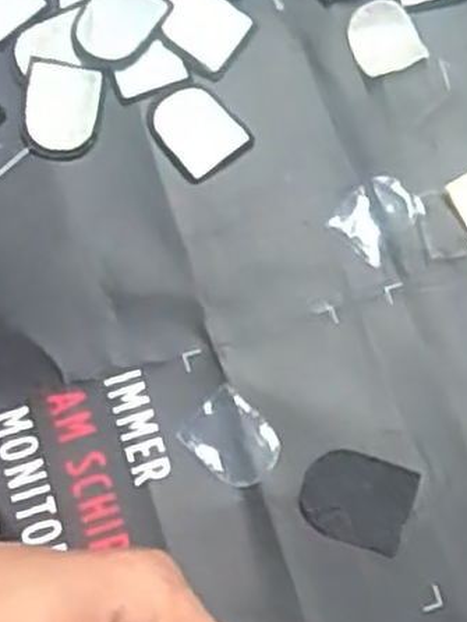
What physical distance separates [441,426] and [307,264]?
0.070 meters

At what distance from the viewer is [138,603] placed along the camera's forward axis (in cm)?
22.6

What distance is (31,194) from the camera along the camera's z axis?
0.329m

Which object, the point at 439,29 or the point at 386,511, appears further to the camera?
the point at 439,29

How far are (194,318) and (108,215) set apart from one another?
0.153 ft

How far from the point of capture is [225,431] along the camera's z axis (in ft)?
1.018

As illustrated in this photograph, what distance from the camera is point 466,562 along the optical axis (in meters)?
0.299

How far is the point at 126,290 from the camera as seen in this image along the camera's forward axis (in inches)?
12.61

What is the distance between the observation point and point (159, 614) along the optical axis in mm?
226

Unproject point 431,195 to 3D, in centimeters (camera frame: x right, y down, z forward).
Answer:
(6.8, -3.9, 32.3)

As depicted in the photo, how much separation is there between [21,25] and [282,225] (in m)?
0.118

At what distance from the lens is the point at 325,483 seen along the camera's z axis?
0.305 m

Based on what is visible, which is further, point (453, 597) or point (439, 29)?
point (439, 29)

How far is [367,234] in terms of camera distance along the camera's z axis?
0.324 m

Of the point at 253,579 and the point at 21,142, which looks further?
the point at 21,142

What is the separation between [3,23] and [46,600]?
0.210m

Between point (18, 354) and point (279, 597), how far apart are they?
0.114 metres

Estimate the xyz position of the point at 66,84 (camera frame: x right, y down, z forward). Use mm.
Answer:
(-59, -80, 335)

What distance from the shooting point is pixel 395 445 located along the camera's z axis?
307mm

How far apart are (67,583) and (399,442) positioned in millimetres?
125

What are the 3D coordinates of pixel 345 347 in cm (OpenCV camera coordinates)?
(3.7, 1.2, 31.6)
